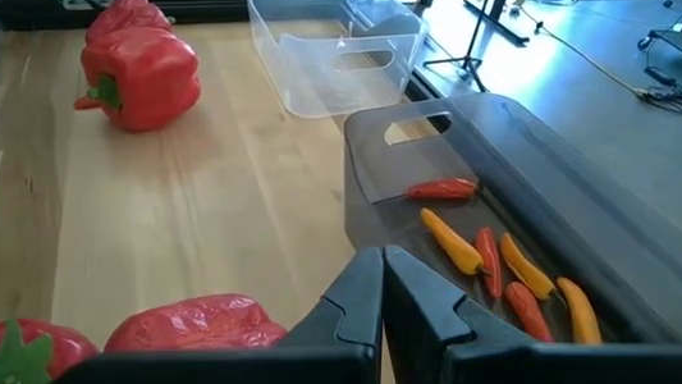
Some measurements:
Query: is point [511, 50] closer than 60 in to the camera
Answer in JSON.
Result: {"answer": false}
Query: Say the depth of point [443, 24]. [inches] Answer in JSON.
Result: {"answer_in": 117.4}
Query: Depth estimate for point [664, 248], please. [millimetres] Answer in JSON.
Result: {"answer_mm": 224}
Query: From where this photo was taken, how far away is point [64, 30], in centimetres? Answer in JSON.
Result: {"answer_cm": 47.5}
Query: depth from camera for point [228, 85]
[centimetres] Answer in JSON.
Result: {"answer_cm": 42.7}
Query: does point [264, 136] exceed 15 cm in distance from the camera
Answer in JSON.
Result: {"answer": true}
